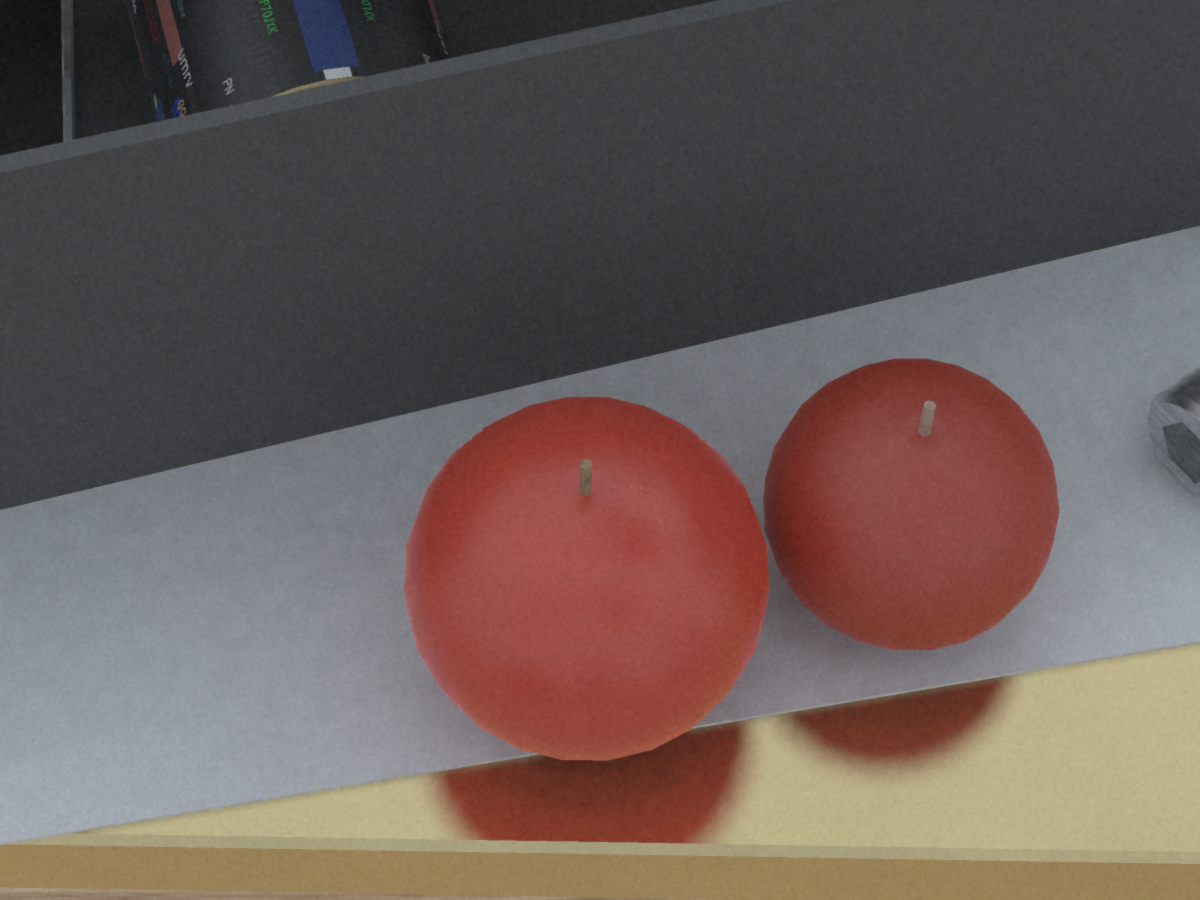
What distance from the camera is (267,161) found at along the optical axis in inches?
20.86

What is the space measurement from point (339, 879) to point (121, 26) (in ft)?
0.806

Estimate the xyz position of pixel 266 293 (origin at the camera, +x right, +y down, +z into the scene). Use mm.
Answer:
(-74, -35, 567)

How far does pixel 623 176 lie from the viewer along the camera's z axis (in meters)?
0.568

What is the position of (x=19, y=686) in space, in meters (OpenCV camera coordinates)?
(-0.132, 0.054, 0.583)

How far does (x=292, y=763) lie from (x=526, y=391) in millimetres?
112

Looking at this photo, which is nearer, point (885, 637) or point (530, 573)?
point (530, 573)

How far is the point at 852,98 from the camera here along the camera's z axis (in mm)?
568

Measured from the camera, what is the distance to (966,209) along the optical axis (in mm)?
617

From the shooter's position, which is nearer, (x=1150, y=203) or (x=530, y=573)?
(x=530, y=573)

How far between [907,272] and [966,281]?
0.064ft

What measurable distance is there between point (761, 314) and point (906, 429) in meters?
0.091

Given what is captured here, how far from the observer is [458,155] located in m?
0.546

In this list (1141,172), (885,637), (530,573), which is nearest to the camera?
(530,573)

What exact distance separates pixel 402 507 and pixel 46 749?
0.328ft

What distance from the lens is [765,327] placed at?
636 millimetres

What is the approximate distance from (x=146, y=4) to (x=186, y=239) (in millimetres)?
99

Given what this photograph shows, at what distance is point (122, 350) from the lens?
22.41 inches

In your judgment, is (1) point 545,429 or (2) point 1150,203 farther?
(2) point 1150,203

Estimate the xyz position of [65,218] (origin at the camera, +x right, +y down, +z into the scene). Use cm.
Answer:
(-11.0, -4.8, 52.7)

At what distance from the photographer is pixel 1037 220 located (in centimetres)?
63.0

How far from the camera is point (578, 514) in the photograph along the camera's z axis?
52.2cm

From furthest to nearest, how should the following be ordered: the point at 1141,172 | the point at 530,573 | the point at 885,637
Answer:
the point at 1141,172
the point at 885,637
the point at 530,573
